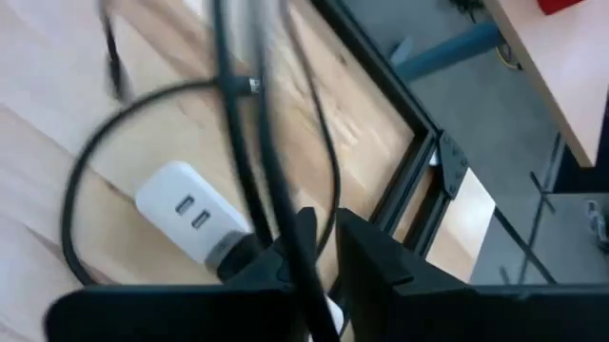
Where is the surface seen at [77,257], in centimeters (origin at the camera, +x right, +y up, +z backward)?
(-14.1, -5.5, -19.1)

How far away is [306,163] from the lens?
0.936 feet

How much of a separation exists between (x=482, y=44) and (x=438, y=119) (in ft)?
2.44

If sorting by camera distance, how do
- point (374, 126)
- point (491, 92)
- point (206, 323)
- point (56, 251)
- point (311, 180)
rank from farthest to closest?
point (491, 92) > point (374, 126) > point (311, 180) > point (56, 251) > point (206, 323)

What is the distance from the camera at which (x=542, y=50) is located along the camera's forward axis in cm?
70.8

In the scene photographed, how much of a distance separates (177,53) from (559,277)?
305.4cm

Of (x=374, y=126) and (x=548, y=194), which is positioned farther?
(x=548, y=194)

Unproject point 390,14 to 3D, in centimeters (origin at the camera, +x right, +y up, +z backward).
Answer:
(46.1, 82.1, -162.6)

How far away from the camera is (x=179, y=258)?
8.74 inches

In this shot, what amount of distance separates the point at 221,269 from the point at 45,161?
0.13 m

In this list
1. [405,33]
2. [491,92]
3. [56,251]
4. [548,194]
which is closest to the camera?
[56,251]

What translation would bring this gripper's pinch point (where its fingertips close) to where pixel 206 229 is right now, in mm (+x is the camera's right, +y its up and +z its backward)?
(-74, -21, -95)

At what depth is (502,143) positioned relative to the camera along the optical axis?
82.32 inches

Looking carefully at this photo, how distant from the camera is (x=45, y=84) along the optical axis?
19.2 centimetres

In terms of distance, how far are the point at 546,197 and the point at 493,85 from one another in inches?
39.35

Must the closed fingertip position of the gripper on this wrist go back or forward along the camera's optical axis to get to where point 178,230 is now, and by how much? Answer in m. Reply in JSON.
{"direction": "forward", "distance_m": 0.087}

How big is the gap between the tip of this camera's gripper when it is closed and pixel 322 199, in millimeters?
181

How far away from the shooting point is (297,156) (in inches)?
11.06

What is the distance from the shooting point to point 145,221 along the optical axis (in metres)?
0.21

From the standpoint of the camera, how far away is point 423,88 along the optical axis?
5.566 ft

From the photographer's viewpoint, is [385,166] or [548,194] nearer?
[385,166]

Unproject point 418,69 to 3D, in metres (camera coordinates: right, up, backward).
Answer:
(0.463, 0.403, -1.241)

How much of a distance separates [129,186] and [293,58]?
7.00 inches

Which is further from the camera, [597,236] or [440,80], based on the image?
[597,236]

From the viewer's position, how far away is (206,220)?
20.5 cm

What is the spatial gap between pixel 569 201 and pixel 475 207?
2944mm

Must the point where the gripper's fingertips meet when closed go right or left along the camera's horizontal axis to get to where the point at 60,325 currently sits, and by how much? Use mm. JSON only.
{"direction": "left", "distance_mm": 38}
